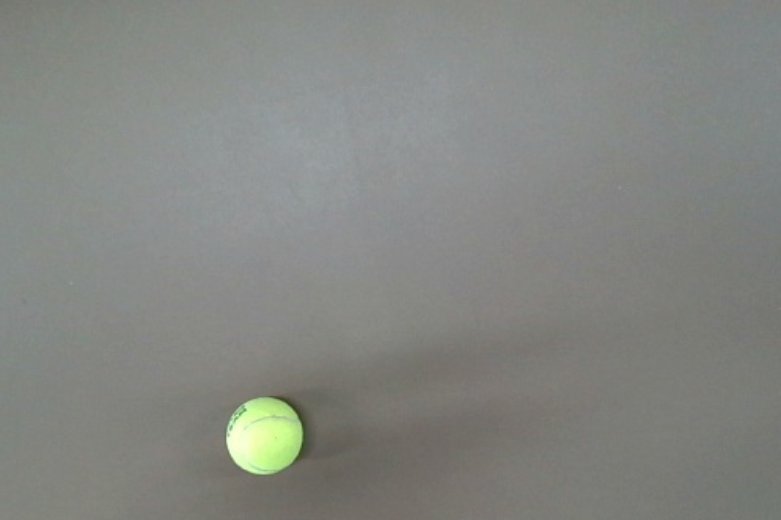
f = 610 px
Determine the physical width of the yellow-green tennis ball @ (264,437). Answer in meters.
Just about 0.067m.
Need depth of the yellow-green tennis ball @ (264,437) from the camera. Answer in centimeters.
I'd say 50.5cm.
